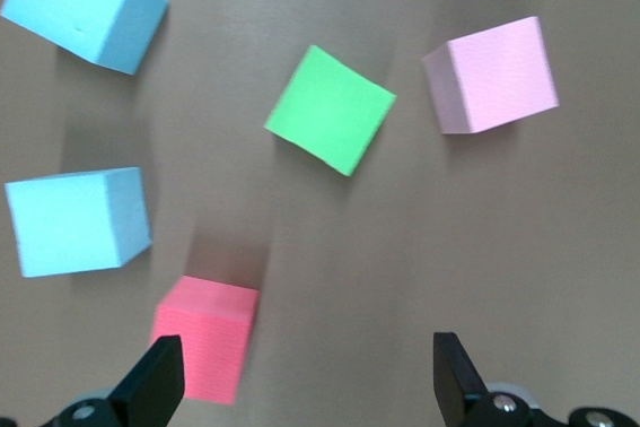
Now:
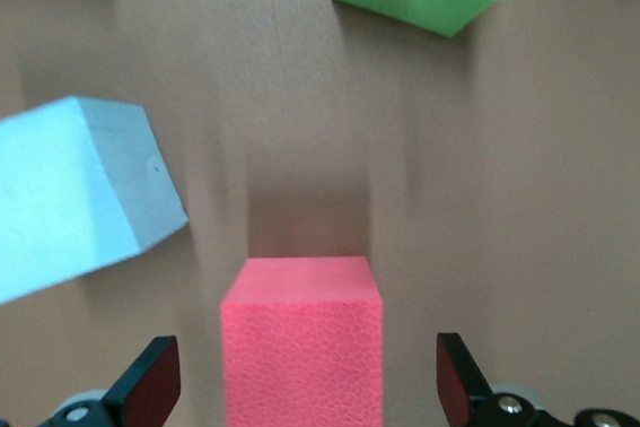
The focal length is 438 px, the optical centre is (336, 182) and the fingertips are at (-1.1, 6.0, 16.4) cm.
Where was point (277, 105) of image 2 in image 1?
[223, 185]
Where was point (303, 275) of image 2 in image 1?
[212, 295]
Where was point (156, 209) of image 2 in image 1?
[133, 236]
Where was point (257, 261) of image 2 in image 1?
[188, 279]
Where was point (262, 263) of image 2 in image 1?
[191, 281]
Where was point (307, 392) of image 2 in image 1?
[196, 366]
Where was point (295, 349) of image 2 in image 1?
[194, 340]
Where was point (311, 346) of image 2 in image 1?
[204, 340]
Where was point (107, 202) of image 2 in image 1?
[107, 235]
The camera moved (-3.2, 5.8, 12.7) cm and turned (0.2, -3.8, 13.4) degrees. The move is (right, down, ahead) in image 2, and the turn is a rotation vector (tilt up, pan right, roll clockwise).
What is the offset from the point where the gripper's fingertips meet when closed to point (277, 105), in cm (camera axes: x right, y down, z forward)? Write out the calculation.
In image 1: (223, 185)
Lens distortion: small
With the camera's turn undone = (223, 185) rotated by (-0.2, 3.8, -13.4) degrees = (257, 209)
Disparity in y = 209 − 105 = 104 px
Pixels from centre = 209 − 182 = 27 px
Depth = (focal length × move down − pixels from centre × move ahead) ÷ disparity = (438 × 5.8 − 27 × 12.7) ÷ 104 = (2540.4 − 342.9) ÷ 104 = 2197.5 ÷ 104 = 21.1 cm
Right of the camera = (x − centre x) × depth ÷ focal length = (277 − 336) × 21.1 ÷ 438 = -2.8 cm
Down from the camera = (y − centre y) × depth ÷ focal length = (105 − 182) × 21.1 ÷ 438 = -3.7 cm
From the fingertips = (right, down, depth) − fingertips = (-2.8, -3.7, 21.1) − (-1.1, 6.0, 16.4) = (-1.7, -9.7, 4.7) cm
Would closing now pinch that exact spot? no
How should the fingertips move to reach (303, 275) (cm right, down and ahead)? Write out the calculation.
In image 1: (212, 295)
Lens distortion: small
With the camera's turn undone = (212, 295) rotated by (-0.2, 3.8, -13.4) degrees = (272, 317)
Disparity in y = 317 − 275 = 42 px
Pixels from centre = 317 − 182 = 135 px
Depth = (focal length × move down − pixels from centre × move ahead) ÷ disparity = (438 × 5.8 − 135 × 12.7) ÷ 42 = (2540.4 − 1714.5) ÷ 42 = 825.9 ÷ 42 = 19.7 cm
Right of the camera = (x − centre x) × depth ÷ focal length = (303 − 336) × 19.7 ÷ 438 = -1.5 cm
Down from the camera = (y − centre y) × depth ÷ focal length = (275 − 182) × 19.7 ÷ 438 = 4.2 cm
From the fingertips = (right, down, depth) − fingertips = (-1.5, 4.2, 19.7) − (-1.1, 6.0, 16.4) = (-0.4, -1.8, 3.3) cm
Would closing now pinch that exact spot? no
